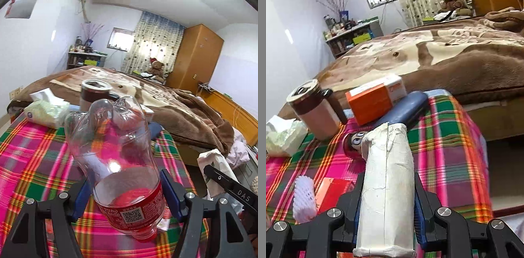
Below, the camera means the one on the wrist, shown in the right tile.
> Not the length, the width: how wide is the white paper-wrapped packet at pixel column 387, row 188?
0.028 metres
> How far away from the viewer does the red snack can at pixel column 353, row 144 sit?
0.294 metres
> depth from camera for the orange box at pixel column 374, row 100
0.379 metres
